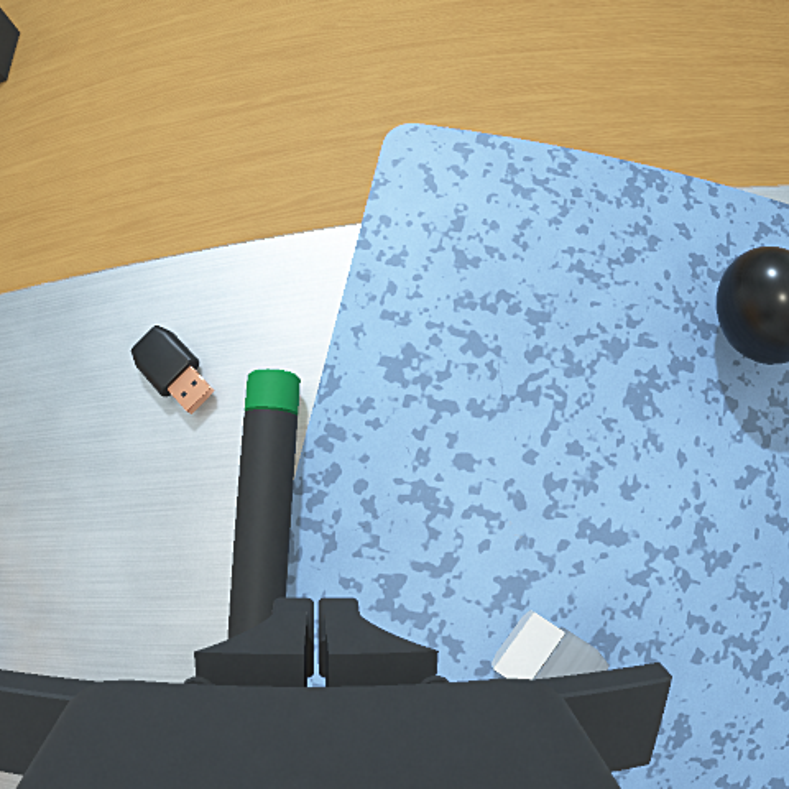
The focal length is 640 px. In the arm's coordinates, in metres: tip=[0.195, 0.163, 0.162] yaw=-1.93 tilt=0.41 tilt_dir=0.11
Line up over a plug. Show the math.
Plug: pixel (544, 651)
Where the gripper would land: (355, 595)
Error right in the picture ≈ 0.058 m
Error up in the picture ≈ -0.019 m
Picture right, in the arm's axes = (cos(yaw), sin(yaw)) = (cos(-1.93), sin(-1.93)) = (-0.352, -0.936)
Picture up, in the arm's axes = (-sin(yaw), cos(yaw)) = (0.936, -0.352)
Move = error right · picture right + error up · picture up = 0.058 · (-0.352, -0.936) + (-0.019) · (0.936, -0.352) = (-0.038, -0.048) m
Target = tip + move = (0.195, 0.163) + (-0.038, -0.048) = (0.157, 0.115) m
Distance to move = √((-0.038)² + (-0.048)²) = 0.061 m
Already lined up (within 0.02 m)? 0.061 ≥ 0.02, so no
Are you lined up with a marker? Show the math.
Marker: pixel (263, 497)
Where the gripper would land: (355, 595)
Error right in the picture ≈ -0.026 m
Error up in the picture ≈ 0.031 m
Picture right, in the arm's axes = (cos(yaw), sin(yaw)) = (cos(-1.93), sin(-1.93)) = (-0.352, -0.936)
Picture up, in the arm's axes = (-sin(yaw), cos(yaw)) = (0.936, -0.352)
Move = error right · picture right + error up · picture up = -0.026 · (-0.352, -0.936) + 0.031 · (0.936, -0.352) = (0.038, 0.013) m
Target = tip + move = (0.195, 0.163) + (0.038, 0.013) = (0.233, 0.176) m
Distance to move = √(0.038² + 0.013²) = 0.040 m
Lined up (within 0.02 m)? 0.040 ≥ 0.02, so no
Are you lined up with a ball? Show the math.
Ball: pixel (770, 304)
Where the gripper would land: (355, 595)
Error right in the picture ≈ 0.136 m
Error up in the picture ≈ 0.079 m
Picture right, in the arm's axes = (cos(yaw), sin(yaw)) = (cos(-1.93), sin(-1.93)) = (-0.352, -0.936)
Picture up, in the arm's axes = (-sin(yaw), cos(yaw)) = (0.936, -0.352)
Move = error right · picture right + error up · picture up = 0.136 · (-0.352, -0.936) + 0.079 · (0.936, -0.352) = (0.026, -0.155) m
Target = tip + move = (0.195, 0.163) + (0.026, -0.155) = (0.221, 0.008) m
Distance to move = √(0.026² + (-0.155)²) = 0.157 m
Lined up (within 0.02 m)? 0.157 ≥ 0.02, so no
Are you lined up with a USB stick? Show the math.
USB stick: pixel (171, 367)
Where the gripper would land: (355, 595)
Error right in the picture ≈ -0.062 m
Error up in the picture ≈ 0.078 m
Picture right, in the arm's axes = (cos(yaw), sin(yaw)) = (cos(-1.93), sin(-1.93)) = (-0.352, -0.936)
Picture up, in the arm's axes = (-sin(yaw), cos(yaw)) = (0.936, -0.352)
Move = error right · picture right + error up · picture up = -0.062 · (-0.352, -0.936) + 0.078 · (0.936, -0.352) = (0.095, 0.031) m
Target = tip + move = (0.195, 0.163) + (0.095, 0.031) = (0.290, 0.194) m
Distance to move = √(0.095² + 0.031²) = 0.100 m
Lined up (within 0.02 m)? 0.100 ≥ 0.02, so no
